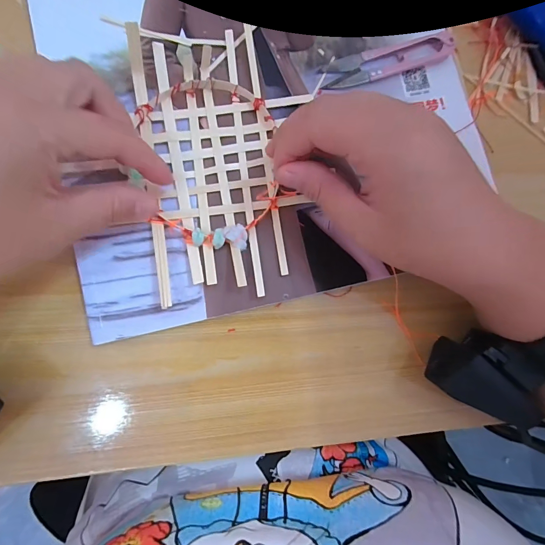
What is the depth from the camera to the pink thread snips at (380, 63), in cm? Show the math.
Opposite edges: (321, 86), (454, 48)
Actual span across the line of sight ≈ 9.9 cm
Span in the image = √((454 - 321)² + (86 - 48)²) = 138 px
Focal length ≈ 340 px
Depth = focal length · actual span / span in the image = 340 · 9.9 / 138 = 24.4 cm
